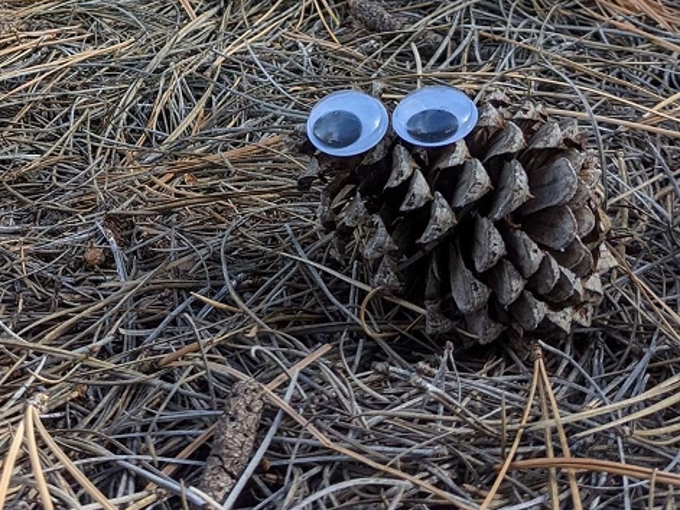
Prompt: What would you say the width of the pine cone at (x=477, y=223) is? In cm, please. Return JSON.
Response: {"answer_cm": 6.7}

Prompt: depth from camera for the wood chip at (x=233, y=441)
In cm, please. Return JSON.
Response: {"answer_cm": 35.6}

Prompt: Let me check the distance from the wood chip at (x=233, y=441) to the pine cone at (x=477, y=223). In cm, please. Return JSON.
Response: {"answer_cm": 9.3}

